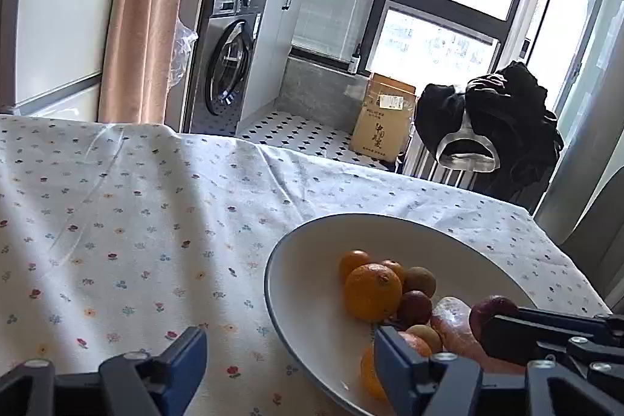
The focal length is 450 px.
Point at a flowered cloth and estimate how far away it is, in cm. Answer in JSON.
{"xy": [73, 244], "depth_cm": 29.6}
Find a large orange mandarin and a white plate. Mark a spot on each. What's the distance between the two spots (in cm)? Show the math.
Large orange mandarin: at (372, 288), depth ~ 28.8 cm
White plate: at (325, 340), depth ~ 27.4 cm
Offset across the image ~ 4.4 cm
Depth offset = 28.8 - 27.4 = 1.4 cm
Distance = sqrt(offset across the image**2 + depth offset**2) = sqrt(4.4**2 + 1.4**2) = 4.6 cm
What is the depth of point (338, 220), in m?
0.34
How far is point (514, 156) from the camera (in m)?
1.11
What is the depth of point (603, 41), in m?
1.15
